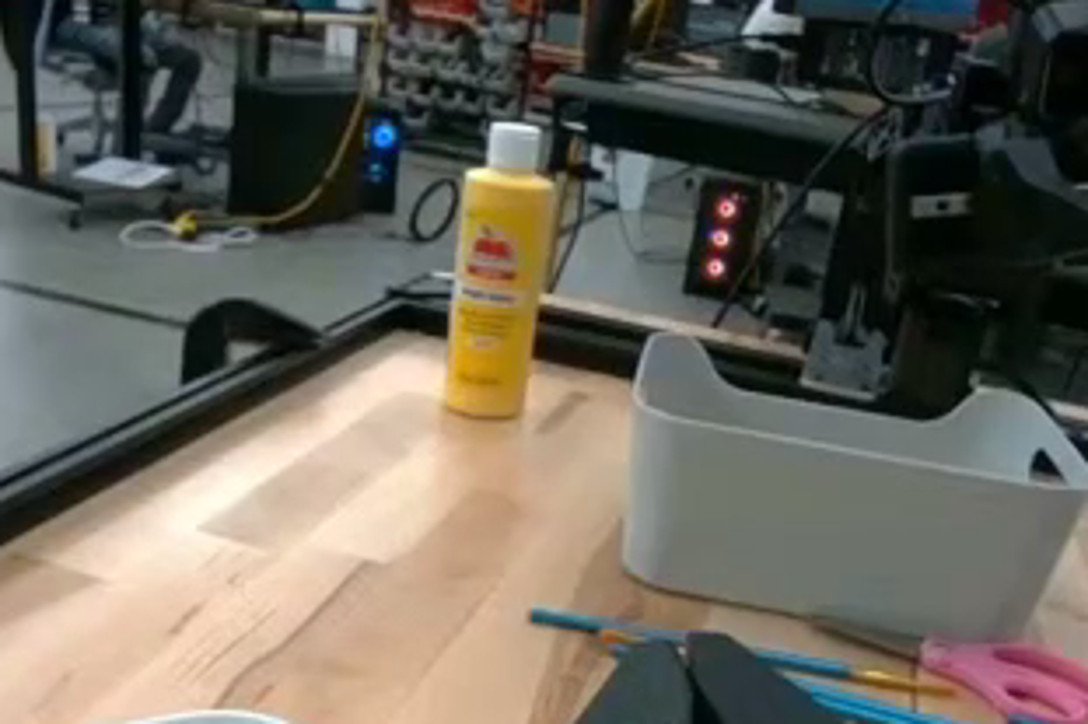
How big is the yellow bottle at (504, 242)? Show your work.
Physical size ≈ 16.1 cm
Edge pixels: (488, 413), (516, 124)
Size in pixels = √((516 - 488)² + (413 - 124)²) = 290 px
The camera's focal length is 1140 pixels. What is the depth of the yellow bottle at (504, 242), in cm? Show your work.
Depth = focal length · physical size / size in pixels = 1140 · 16.1 / 290 = 63.3 cm
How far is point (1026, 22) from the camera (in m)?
0.555
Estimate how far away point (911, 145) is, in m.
0.527
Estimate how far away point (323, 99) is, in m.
4.744
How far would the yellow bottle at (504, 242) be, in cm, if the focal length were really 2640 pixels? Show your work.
Depth = focal length · physical size / size in pixels = 2640 · 16.1 / 290 = 146.6 cm
